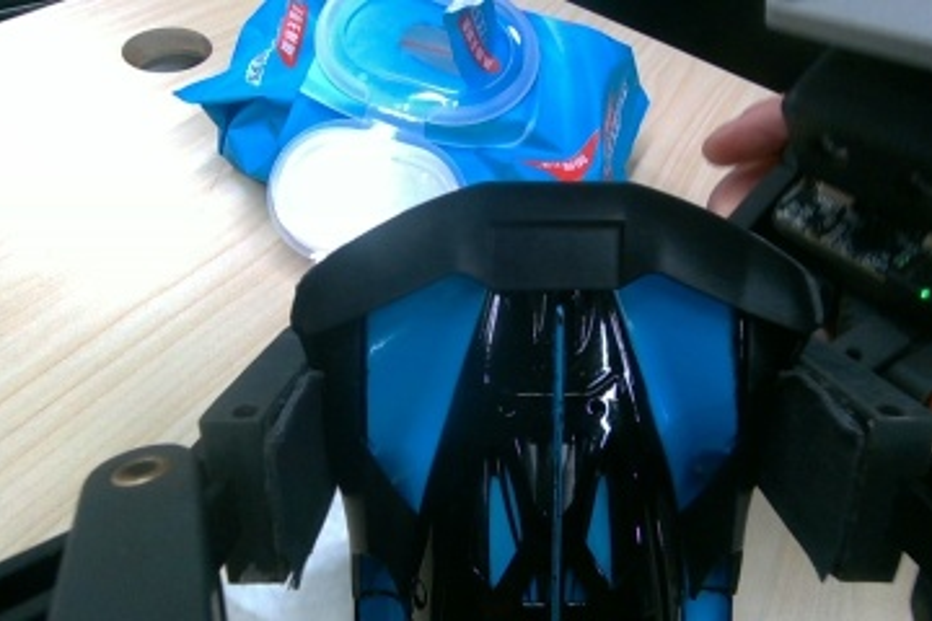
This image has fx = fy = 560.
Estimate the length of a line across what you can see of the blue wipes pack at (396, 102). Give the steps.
True span: about 20.1 cm
Edges: (218, 148), (621, 45)
Span in pixels = sqrt((621 - 218)^2 + (148 - 45)^2) = 416 px
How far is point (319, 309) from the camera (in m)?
0.075
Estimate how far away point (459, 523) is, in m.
0.083
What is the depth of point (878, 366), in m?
0.116
